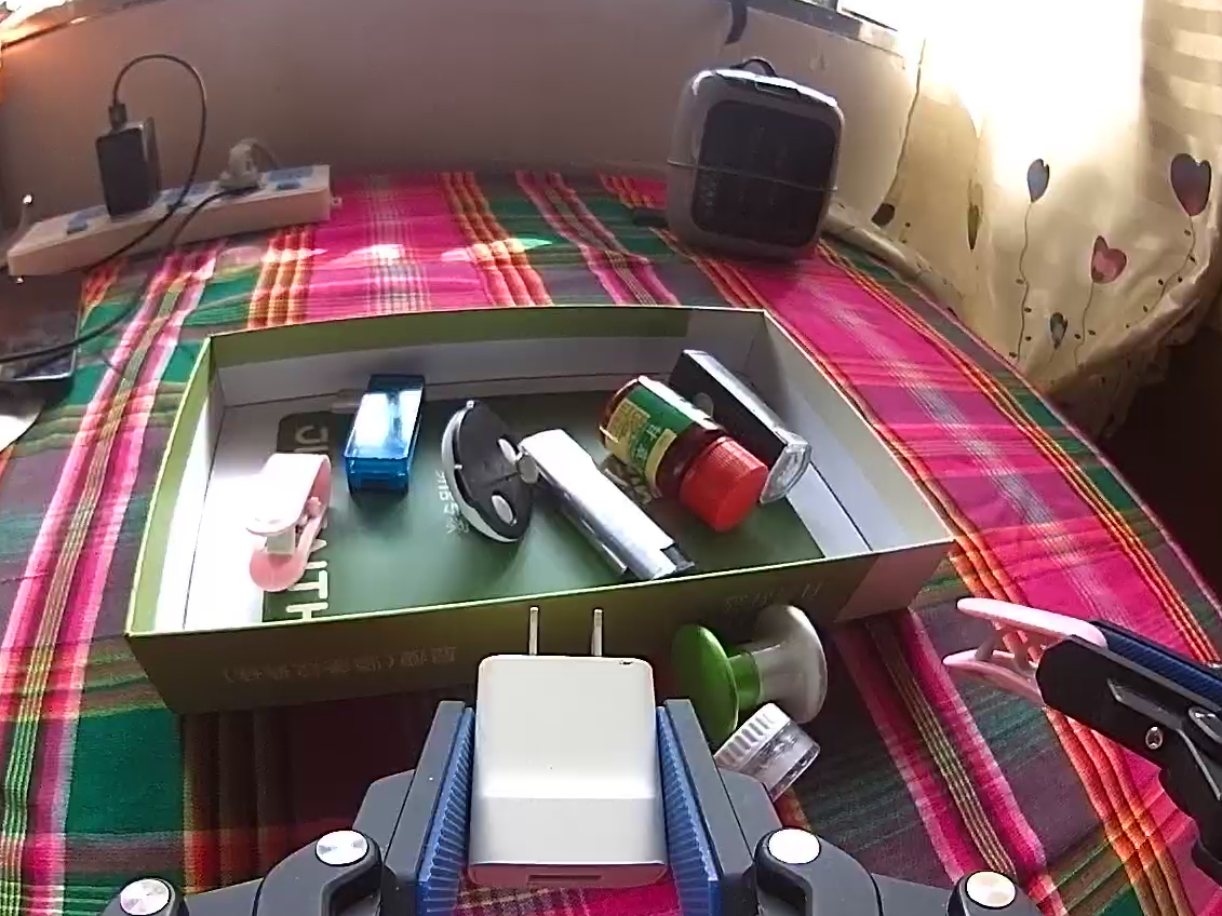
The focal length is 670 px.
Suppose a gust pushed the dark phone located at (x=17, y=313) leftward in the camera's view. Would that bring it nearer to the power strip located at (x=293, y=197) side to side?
no
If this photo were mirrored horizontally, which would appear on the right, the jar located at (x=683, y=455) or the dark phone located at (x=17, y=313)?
the dark phone
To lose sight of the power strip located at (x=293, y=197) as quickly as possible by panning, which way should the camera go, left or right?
right
